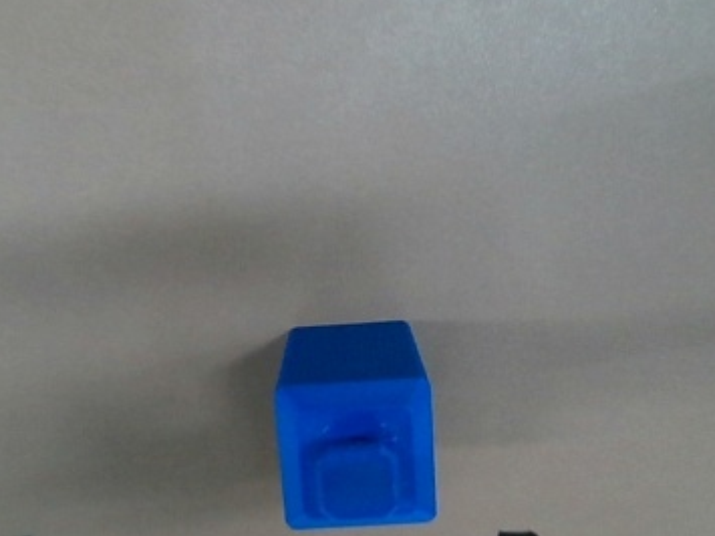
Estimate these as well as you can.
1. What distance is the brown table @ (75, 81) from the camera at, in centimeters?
27.1
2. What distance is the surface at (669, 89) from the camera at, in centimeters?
27.7
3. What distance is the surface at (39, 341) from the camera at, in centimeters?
28.8
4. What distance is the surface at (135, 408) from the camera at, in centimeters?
29.4
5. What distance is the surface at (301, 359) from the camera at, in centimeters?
25.1
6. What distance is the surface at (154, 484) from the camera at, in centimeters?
30.0
